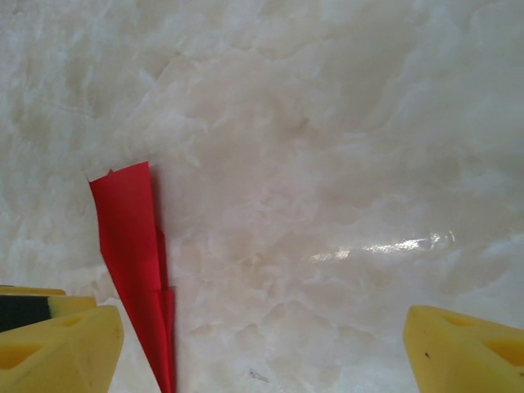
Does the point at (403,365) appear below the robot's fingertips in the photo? Yes.
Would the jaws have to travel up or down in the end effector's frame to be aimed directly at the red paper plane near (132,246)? The gripper should go down.
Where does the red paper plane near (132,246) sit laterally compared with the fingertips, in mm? 101 millimeters left, approximately.
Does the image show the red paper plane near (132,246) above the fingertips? Yes.
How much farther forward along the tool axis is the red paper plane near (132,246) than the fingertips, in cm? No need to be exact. Still 14 centimeters.
